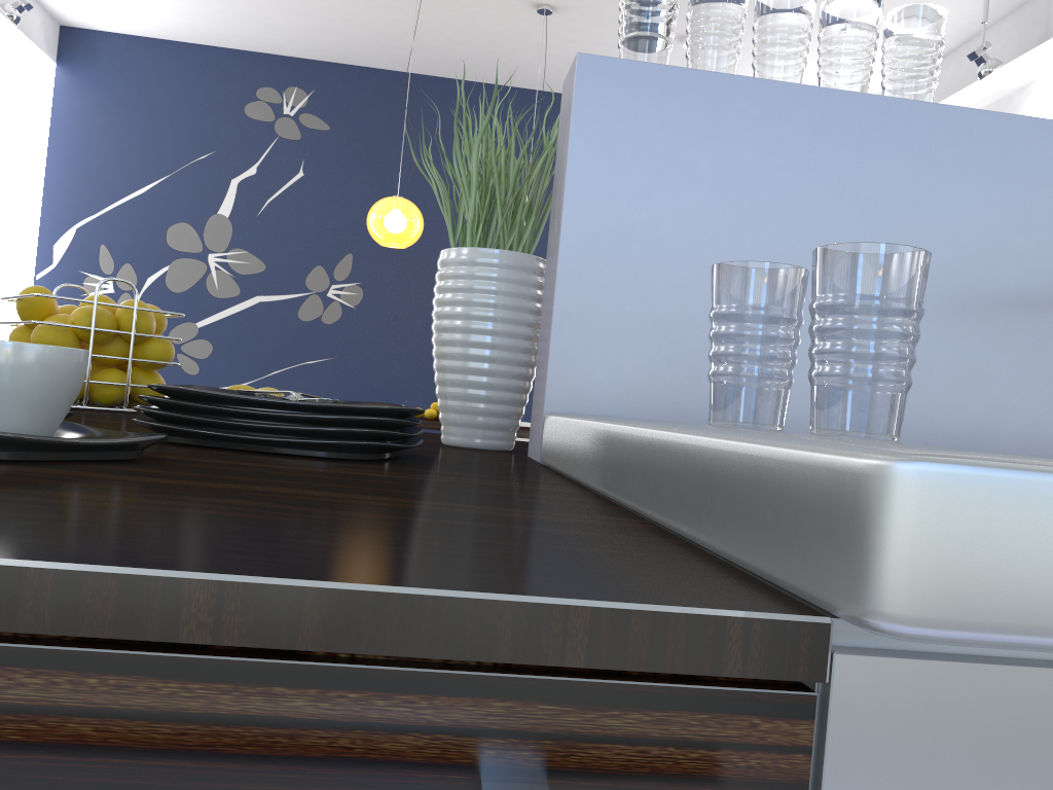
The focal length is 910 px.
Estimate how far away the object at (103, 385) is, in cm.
127.2
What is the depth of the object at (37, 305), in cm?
124.1
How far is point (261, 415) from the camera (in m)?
0.812
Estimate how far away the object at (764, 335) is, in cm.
67.8
